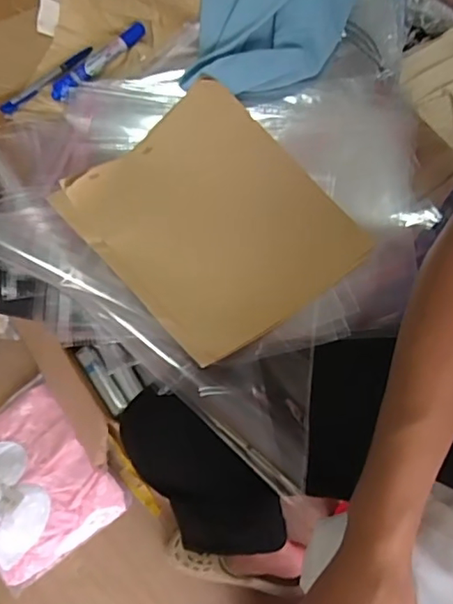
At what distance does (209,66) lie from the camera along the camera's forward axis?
618 mm

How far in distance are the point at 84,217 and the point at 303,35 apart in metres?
0.311

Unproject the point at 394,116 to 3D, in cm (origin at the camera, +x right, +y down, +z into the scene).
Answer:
(18.9, -20.6, 61.8)

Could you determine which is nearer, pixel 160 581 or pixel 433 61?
pixel 433 61

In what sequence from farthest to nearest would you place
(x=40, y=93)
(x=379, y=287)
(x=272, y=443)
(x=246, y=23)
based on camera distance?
(x=40, y=93), (x=246, y=23), (x=379, y=287), (x=272, y=443)

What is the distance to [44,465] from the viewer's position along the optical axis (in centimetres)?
103.6

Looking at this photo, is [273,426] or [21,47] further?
[21,47]

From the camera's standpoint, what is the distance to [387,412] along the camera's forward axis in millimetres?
392

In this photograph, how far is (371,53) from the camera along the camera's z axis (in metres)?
0.634

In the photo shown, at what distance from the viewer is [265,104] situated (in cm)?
64.7

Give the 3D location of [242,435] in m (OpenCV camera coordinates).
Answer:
(0.016, 0.117, 0.485)

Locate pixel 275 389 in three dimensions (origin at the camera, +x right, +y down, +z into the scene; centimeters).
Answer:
(4.6, 8.0, 50.7)

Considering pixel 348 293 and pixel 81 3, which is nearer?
pixel 348 293

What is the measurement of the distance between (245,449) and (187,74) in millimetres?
417

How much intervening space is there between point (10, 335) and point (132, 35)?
70.5cm

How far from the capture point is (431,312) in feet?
1.288

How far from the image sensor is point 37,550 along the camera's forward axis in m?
0.992

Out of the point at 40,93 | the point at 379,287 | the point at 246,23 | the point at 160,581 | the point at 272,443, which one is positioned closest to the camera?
the point at 272,443

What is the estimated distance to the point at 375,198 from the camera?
24.14 inches

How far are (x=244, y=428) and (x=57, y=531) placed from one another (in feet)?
2.191

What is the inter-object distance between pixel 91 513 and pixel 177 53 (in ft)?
2.558

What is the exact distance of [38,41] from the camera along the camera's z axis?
71.9 cm

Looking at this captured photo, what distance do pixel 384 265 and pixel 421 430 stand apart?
246mm
